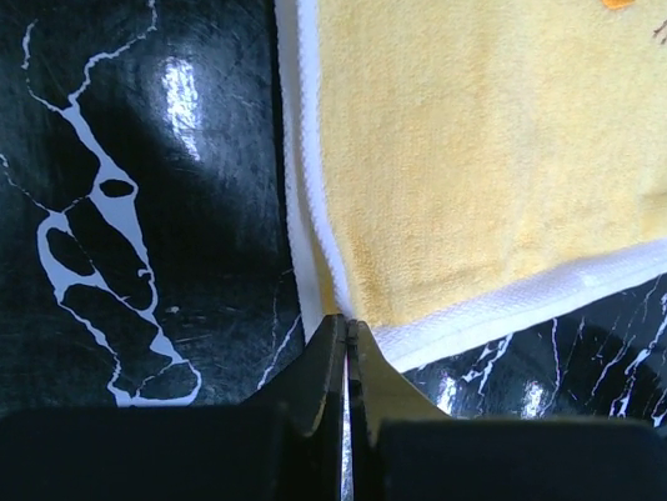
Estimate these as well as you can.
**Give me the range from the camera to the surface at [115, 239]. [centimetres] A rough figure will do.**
13

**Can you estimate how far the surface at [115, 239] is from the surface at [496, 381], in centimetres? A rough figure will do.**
18

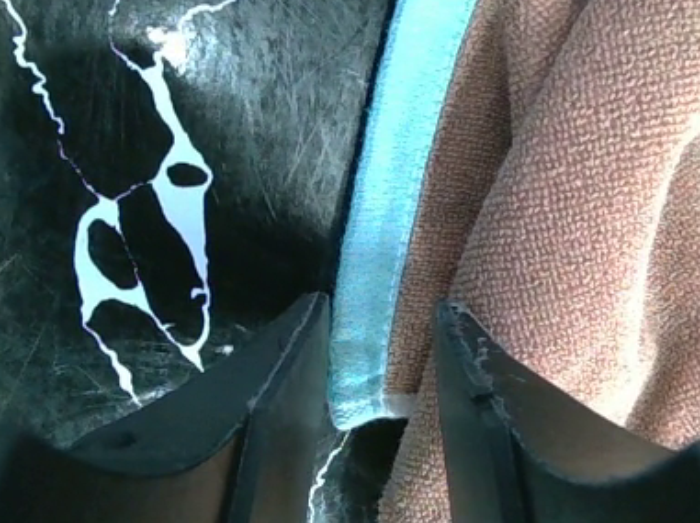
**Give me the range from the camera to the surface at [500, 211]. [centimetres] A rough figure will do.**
14

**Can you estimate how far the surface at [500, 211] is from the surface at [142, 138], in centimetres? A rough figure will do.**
7

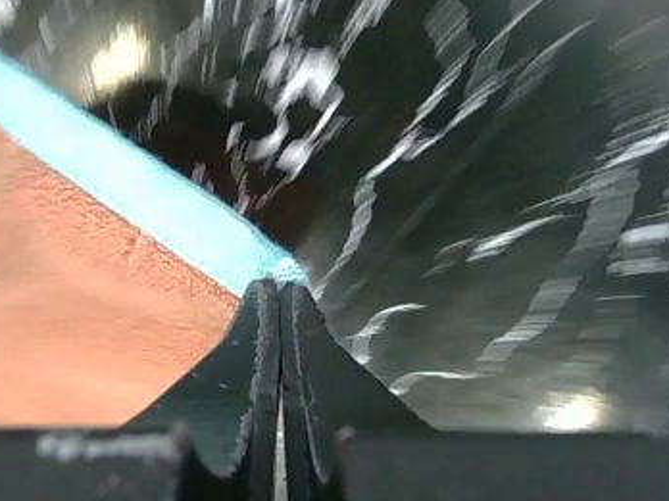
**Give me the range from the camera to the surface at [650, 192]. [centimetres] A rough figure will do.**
28

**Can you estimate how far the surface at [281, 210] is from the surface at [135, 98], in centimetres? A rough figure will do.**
7

